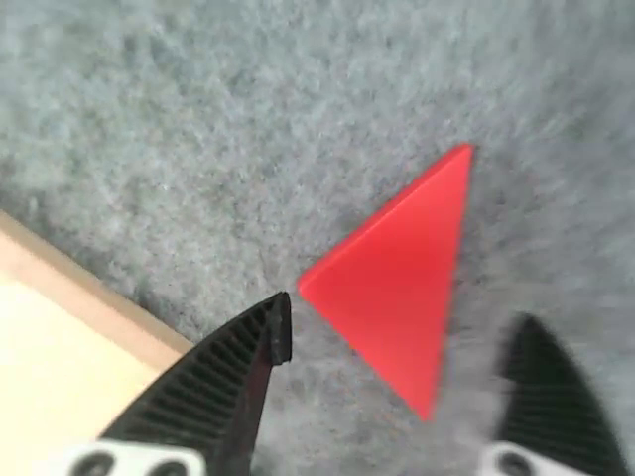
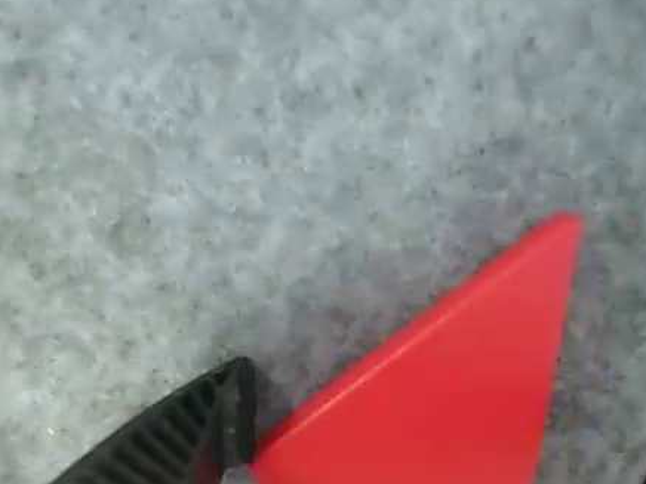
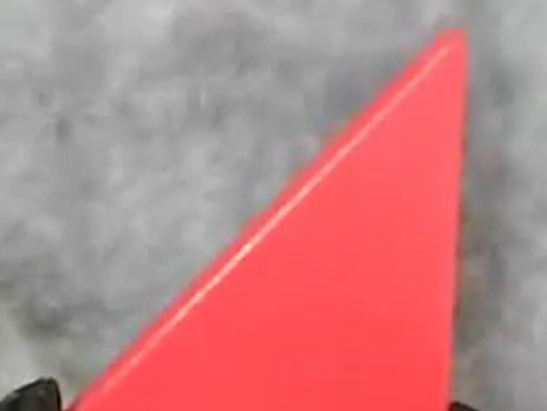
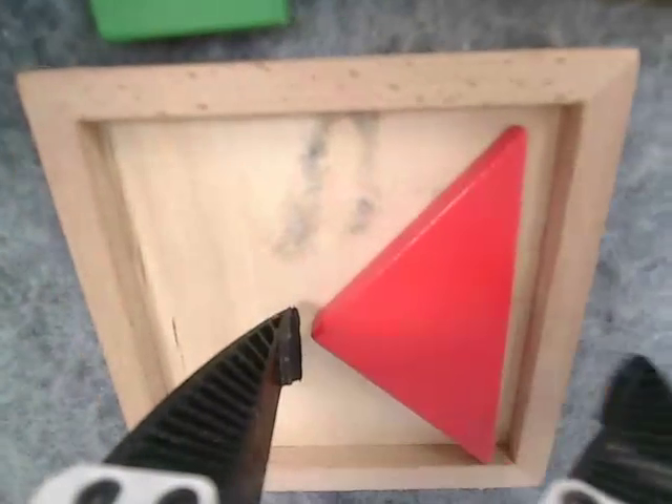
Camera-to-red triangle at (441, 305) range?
128mm
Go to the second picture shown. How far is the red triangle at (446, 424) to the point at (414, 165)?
44mm
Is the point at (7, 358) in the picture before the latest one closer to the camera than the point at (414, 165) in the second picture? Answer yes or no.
no
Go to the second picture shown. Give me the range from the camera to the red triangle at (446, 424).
114mm
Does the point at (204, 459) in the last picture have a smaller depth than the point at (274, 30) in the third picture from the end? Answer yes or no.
yes
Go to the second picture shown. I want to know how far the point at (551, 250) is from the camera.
113mm
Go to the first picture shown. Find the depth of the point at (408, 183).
149mm
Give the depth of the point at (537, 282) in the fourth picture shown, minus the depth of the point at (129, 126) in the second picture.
22mm
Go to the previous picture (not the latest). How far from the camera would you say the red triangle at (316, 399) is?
119mm
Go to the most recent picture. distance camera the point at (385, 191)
127mm
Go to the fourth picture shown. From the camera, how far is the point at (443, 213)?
119mm
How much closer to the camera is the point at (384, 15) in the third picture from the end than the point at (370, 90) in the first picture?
26mm
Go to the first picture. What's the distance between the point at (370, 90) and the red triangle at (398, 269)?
59mm
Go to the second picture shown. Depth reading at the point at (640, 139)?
119mm
